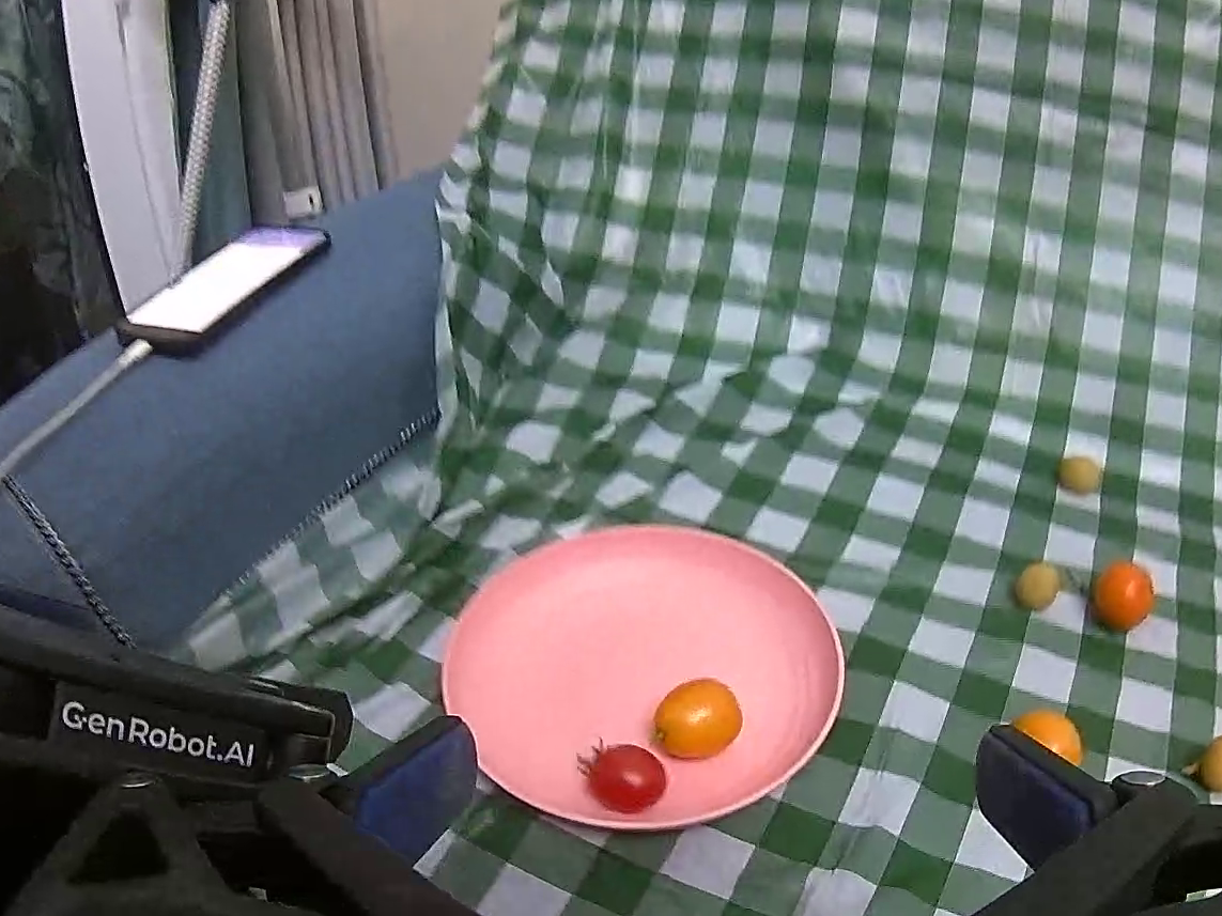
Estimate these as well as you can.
Question: From the camera's view, which way should the pale yellow fruit located at (1041,584) be slid if it is meant to get closer to the orange fruit located at (696,719) sideways: left or right?
Answer: left

Question: Which way would a fan aimed from the pale yellow fruit located at (1041,584) at the orange fruit located at (696,719) push the air, right or left as seen by the camera?
Answer: left

Question: If you were aiming the camera, would you swing it right or left to put the green checked cloth located at (833,213) dead centre?
Answer: right

